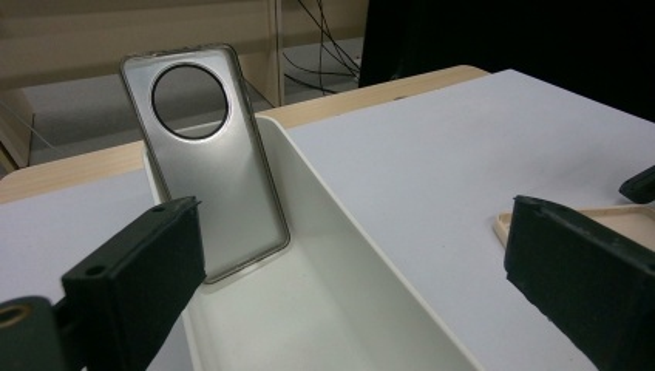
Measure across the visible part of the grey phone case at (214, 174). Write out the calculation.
True span: about 16.2 cm
Edges: (175, 53), (244, 266)
Apparent span = sqrt((244 - 175)^2 + (266 - 53)^2) = 224 px
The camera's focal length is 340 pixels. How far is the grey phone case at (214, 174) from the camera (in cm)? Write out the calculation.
Depth = focal length * true span / apparent span = 340 * 16.2 / 224 = 24.6 cm
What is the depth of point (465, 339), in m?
0.231
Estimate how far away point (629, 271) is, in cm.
6.1
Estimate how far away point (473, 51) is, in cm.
128.5
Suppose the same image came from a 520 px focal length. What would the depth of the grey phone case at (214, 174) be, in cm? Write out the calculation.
Depth = focal length * true span / apparent span = 520 * 16.2 / 224 = 37.6 cm
